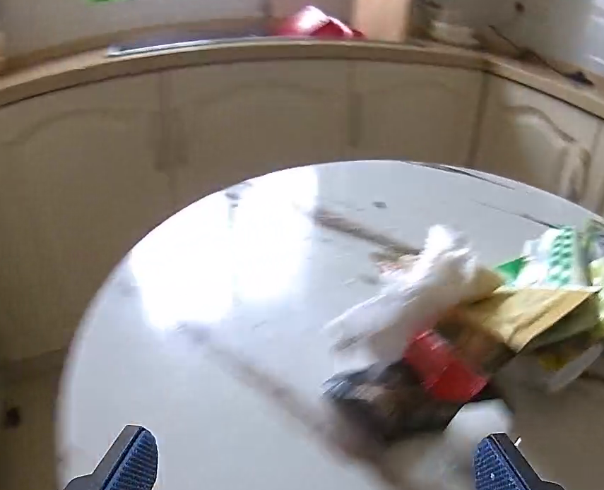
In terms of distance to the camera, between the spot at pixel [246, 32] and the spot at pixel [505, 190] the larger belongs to the spot at pixel [246, 32].
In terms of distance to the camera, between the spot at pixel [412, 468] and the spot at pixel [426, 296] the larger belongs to the spot at pixel [426, 296].
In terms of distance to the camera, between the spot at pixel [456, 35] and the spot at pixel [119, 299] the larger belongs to the spot at pixel [456, 35].
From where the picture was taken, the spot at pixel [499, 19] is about 1564 mm away.
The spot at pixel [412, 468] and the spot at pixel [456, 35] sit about 1561 mm from each other.
